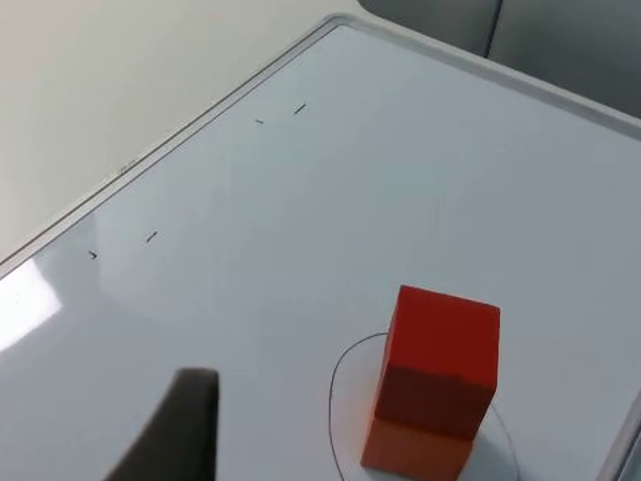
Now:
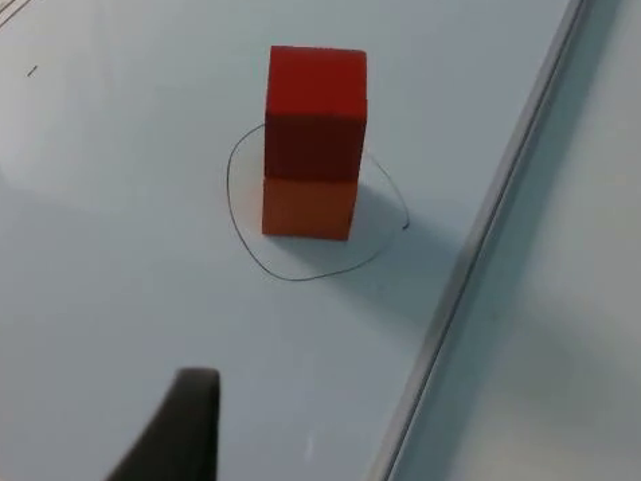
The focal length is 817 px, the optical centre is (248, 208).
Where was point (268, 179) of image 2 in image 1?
[377, 420]
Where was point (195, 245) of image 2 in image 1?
[288, 464]
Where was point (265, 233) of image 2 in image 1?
[364, 465]
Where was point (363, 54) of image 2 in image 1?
[497, 310]
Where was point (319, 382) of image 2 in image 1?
out of view
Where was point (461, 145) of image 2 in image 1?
[583, 396]
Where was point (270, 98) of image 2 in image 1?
[395, 346]
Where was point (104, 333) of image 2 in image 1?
out of view
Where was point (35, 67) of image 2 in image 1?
[154, 233]
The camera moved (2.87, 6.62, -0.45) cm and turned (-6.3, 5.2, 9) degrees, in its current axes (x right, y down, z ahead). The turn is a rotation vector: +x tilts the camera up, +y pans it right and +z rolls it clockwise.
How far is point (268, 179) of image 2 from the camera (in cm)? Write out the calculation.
Match in image 1: (377, 420)
Lens distortion: small
With the camera's turn undone = (377, 420) rotated by (6.3, -5.2, -9) degrees = (324, 309)
Shift in y = 309 - 179 = 130 px
Pixels from centre = 309 - 208 = 101 px
Depth = (focal length * move down - pixels from centre * move ahead) / shift = (817 * 6.62 - 101 * (-0.45)) / 130 = (5408.54 - (-45.45)) / 130 = 5453.99 / 130 = 42.0 cm
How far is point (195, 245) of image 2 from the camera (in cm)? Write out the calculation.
Match in image 1: (288, 464)
Lens distortion: small
With the camera's turn undone = (288, 464) rotated by (6.3, -5.2, -9) degrees = (245, 365)
Shift in y = 365 - 245 = 120 px
Pixels from centre = 365 - 208 = 157 px
Depth = (focal length * move down - pixels from centre * move ahead) / shift = (817 * 6.62 - 157 * (-0.45)) / 120 = (5408.54 - (-70.65)) / 120 = 5479.19 / 120 = 45.7 cm
